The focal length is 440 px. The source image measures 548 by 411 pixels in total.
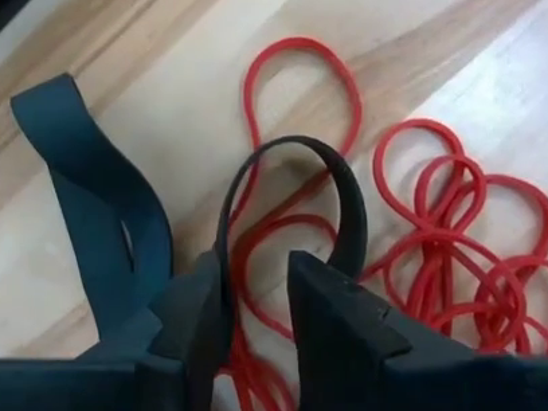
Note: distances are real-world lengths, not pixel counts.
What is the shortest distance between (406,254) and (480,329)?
28 millimetres

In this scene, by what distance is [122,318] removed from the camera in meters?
0.119

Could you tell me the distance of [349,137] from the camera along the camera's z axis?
0.394ft

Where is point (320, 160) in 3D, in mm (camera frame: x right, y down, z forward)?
(12, -12, 121)

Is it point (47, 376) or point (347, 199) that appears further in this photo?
point (347, 199)

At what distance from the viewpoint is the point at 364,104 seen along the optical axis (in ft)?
0.395

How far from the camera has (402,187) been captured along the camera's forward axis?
12.2cm

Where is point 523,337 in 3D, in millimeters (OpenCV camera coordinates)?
(66, 35, 125)

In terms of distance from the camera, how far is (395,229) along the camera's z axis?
12.3cm

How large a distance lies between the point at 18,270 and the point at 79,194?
3.2 centimetres

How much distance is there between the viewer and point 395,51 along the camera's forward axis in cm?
11.9

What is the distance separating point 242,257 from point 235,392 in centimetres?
3.9

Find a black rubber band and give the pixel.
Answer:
(290, 194)

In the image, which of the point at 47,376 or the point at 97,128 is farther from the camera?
the point at 97,128

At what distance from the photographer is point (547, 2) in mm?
119

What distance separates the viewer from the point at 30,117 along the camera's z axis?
105 millimetres

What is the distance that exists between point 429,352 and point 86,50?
0.367 ft
